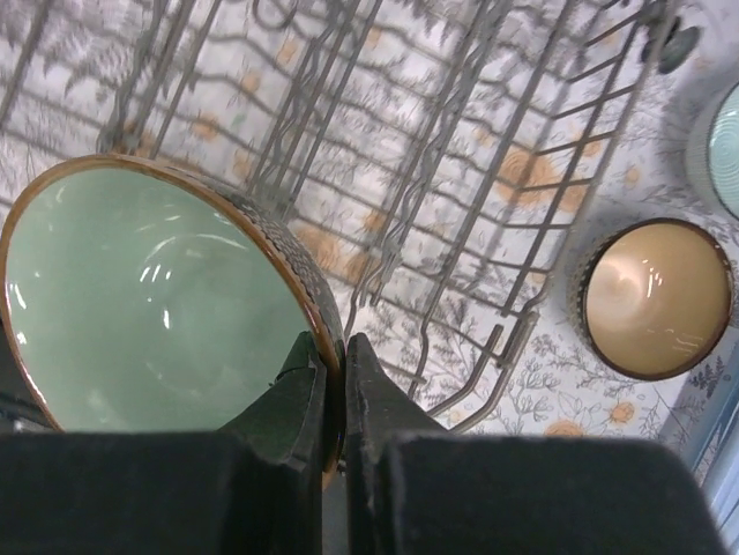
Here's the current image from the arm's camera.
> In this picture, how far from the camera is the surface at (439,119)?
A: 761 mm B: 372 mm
B
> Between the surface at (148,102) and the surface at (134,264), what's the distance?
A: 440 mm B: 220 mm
B
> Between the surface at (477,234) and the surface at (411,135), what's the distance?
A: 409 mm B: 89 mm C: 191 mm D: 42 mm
B
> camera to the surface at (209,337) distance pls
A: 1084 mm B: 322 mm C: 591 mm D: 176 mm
D
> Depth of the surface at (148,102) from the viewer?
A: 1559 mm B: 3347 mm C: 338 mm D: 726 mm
C
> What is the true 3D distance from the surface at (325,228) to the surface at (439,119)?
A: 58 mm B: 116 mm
B
